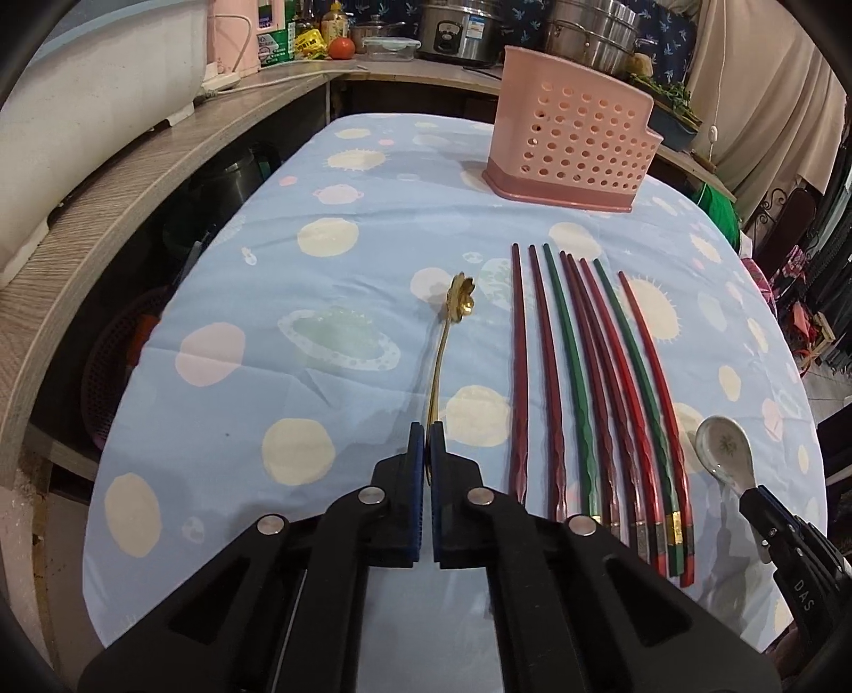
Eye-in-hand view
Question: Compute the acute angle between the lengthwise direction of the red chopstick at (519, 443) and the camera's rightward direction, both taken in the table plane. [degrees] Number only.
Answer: 86

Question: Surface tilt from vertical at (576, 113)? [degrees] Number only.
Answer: 0

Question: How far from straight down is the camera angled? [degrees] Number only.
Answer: 34

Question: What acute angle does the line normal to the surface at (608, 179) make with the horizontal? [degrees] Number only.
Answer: 6

